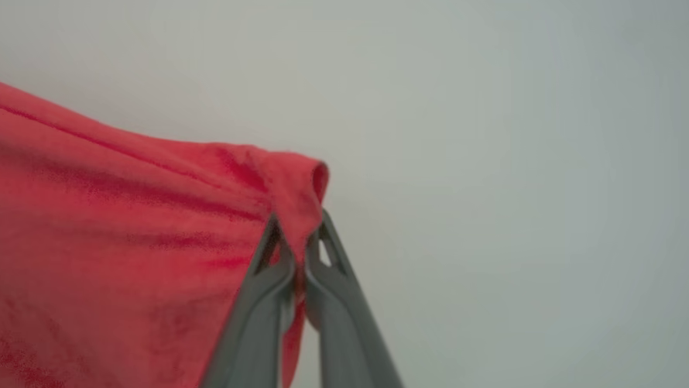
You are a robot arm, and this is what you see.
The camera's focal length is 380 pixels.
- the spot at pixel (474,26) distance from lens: 11 inches.
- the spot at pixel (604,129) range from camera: 12 inches.
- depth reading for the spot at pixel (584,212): 13 inches.
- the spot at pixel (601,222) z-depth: 13 inches.
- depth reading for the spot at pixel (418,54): 11 inches.
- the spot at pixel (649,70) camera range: 12 inches.
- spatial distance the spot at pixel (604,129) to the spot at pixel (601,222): 3 inches.
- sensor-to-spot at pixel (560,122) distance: 12 inches.
